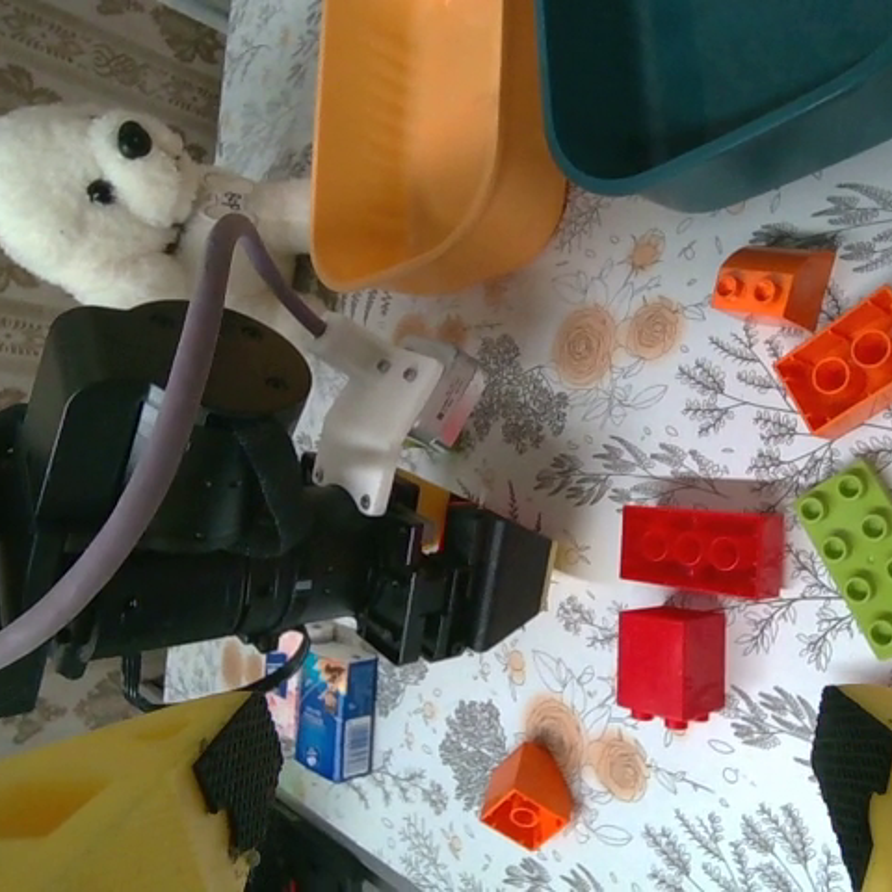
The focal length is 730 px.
Should a rope on the red block at pixel (721, 552) be pulled rightwards to centre it in the frame?
no

Would a small leftward shift of the gripper, as seen by the wrist camera, take it away from or toward the red block at pixel (721, 552)?
away from

